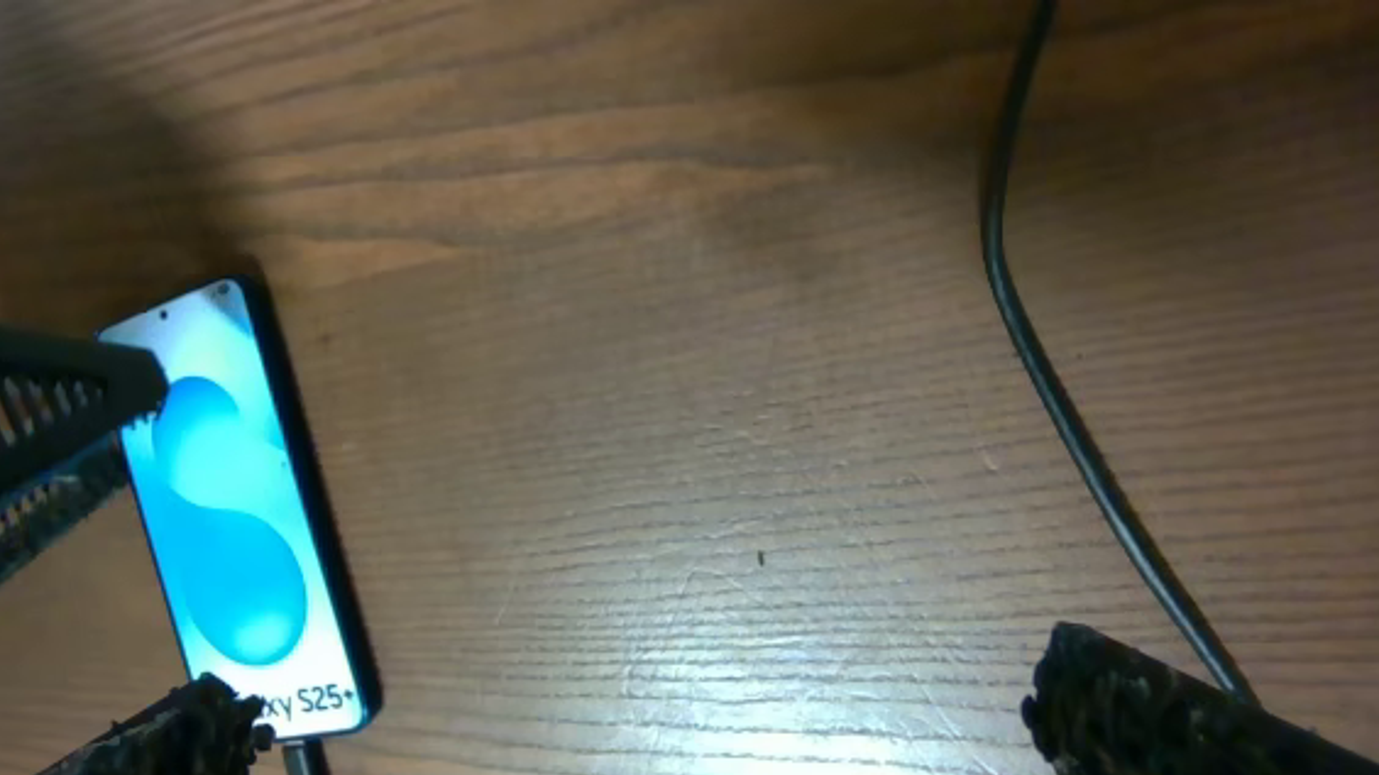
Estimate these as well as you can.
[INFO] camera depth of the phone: 267 millimeters
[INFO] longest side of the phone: 154 millimeters
